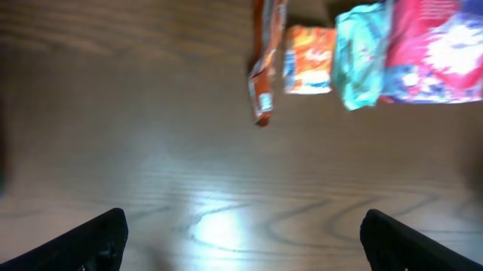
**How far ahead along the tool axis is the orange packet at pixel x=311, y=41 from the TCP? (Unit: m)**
0.21

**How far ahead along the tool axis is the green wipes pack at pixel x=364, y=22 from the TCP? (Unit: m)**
0.22

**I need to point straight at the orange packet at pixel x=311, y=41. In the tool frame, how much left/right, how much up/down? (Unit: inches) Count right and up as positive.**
[3, 2]

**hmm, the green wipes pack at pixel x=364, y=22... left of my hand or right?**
right

